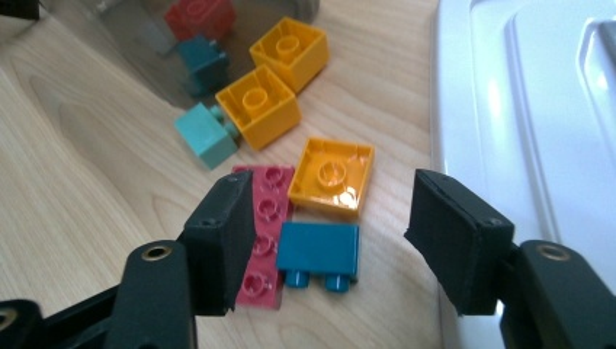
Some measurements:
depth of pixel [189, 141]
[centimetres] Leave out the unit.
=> 16.3
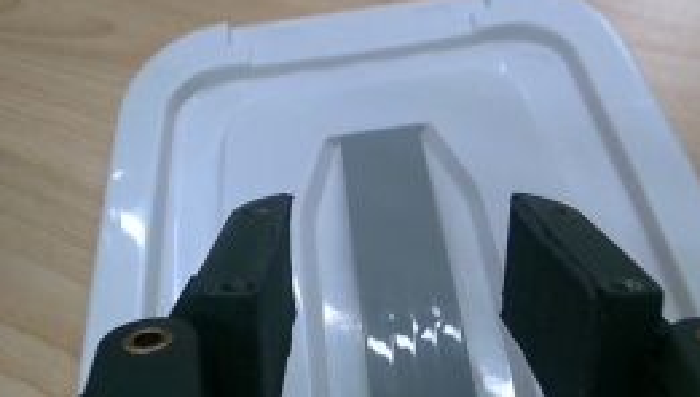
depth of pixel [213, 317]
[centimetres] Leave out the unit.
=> 7.2
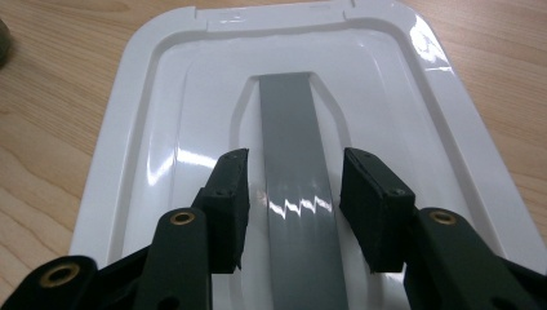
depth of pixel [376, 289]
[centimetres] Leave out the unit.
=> 9.8
